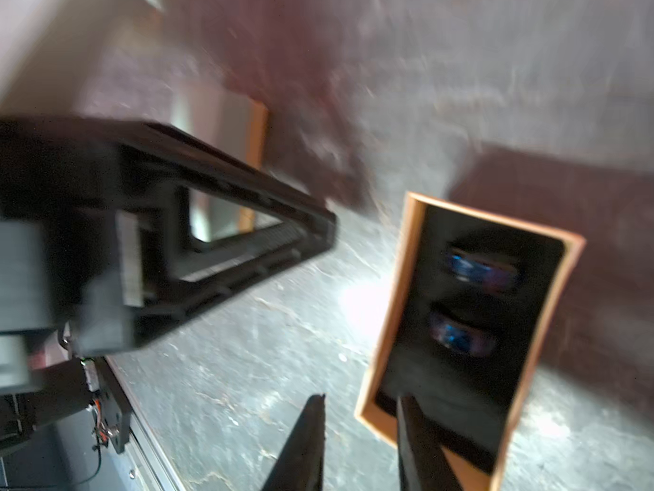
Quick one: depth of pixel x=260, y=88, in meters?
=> 0.185m
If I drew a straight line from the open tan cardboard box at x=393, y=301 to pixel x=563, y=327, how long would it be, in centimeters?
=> 5.9cm
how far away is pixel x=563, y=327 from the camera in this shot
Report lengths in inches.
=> 3.9in
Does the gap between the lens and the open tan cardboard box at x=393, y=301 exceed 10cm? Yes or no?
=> yes
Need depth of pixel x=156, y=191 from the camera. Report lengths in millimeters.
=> 99mm
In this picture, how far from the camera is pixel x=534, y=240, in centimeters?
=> 9.7cm
